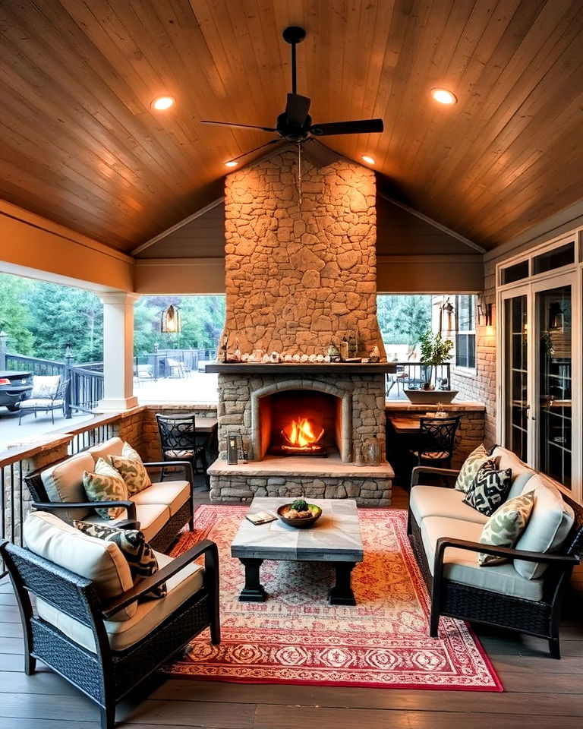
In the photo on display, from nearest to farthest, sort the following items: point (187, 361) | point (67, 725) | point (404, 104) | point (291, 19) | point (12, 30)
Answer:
point (67, 725) → point (12, 30) → point (291, 19) → point (404, 104) → point (187, 361)

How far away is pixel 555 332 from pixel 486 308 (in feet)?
6.70

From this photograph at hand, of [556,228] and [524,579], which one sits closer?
[524,579]

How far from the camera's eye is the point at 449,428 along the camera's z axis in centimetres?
579

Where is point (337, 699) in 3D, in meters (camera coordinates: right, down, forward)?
(0.23, 1.71, 2.36)

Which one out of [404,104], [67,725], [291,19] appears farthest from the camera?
[404,104]

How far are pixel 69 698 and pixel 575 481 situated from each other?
4.30 meters

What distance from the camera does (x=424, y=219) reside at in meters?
6.72

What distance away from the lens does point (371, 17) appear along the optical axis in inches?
123

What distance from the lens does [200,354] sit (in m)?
13.0

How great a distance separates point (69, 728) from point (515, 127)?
4779 millimetres

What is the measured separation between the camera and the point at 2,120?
3.22 meters

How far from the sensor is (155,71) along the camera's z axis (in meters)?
3.53

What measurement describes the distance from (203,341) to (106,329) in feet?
26.1

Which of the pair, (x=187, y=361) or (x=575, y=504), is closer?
(x=575, y=504)

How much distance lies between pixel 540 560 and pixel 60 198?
16.1 ft

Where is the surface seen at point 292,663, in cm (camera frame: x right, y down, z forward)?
(1, 170, 262)

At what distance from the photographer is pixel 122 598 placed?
220cm

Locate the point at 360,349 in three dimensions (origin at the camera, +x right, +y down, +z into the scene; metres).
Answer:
(0.87, -0.19, 5.82)

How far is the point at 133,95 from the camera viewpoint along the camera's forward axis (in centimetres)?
368

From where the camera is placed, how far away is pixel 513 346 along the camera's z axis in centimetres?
595

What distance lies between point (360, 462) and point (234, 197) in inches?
145

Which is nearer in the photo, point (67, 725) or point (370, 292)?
point (67, 725)
